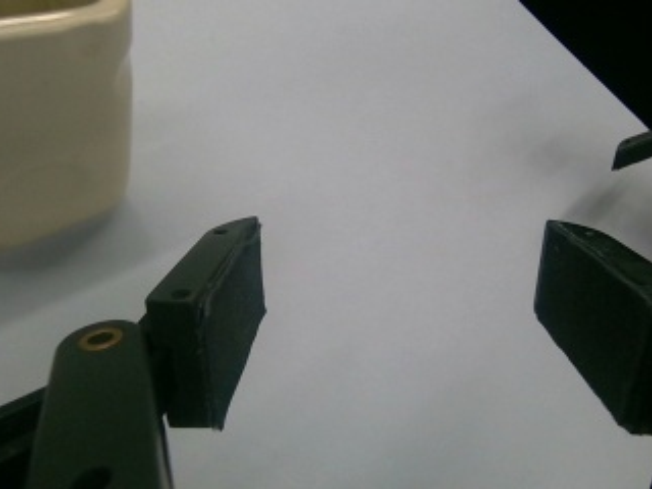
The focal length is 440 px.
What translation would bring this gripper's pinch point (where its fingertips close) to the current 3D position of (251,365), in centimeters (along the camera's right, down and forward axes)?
(-5.2, 5.4, 9.7)

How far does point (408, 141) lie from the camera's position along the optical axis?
32.4 cm

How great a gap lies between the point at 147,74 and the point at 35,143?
0.137 meters

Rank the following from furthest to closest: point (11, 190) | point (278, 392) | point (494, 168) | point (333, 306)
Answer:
point (494, 168) > point (333, 306) > point (278, 392) > point (11, 190)

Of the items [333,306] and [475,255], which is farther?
[475,255]

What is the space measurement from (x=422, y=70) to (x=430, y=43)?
0.146 ft

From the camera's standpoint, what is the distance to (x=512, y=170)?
0.354 metres

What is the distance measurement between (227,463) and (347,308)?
0.094 metres

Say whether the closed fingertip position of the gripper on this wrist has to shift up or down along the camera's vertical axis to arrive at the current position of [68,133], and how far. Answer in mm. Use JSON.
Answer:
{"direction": "up", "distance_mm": 40}

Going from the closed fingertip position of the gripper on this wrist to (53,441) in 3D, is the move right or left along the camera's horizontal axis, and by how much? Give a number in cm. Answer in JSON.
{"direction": "left", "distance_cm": 4.9}

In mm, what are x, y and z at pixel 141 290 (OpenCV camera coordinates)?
(-84, 21, 207)

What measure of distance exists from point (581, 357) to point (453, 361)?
17.0cm

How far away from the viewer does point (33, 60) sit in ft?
0.408

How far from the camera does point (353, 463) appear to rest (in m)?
0.202

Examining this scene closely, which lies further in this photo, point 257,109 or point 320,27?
point 320,27

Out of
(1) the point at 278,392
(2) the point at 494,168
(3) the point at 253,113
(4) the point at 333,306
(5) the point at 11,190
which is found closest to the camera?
(5) the point at 11,190

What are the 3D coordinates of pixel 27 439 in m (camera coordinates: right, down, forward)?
(-0.041, 0.027, 0.063)

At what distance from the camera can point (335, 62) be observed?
1.107 feet

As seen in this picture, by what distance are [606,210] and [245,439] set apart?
352mm

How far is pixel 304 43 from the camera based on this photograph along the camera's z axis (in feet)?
1.100

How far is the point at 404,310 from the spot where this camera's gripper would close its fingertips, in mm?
149

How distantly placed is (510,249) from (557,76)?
261 millimetres

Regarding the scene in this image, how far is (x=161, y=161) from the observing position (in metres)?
0.243

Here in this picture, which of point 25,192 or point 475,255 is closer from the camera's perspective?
point 25,192

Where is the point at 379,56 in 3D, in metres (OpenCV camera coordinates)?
(0.045, -0.155, 0.362)

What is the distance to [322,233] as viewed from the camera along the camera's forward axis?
10.17 inches

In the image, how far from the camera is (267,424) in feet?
0.648
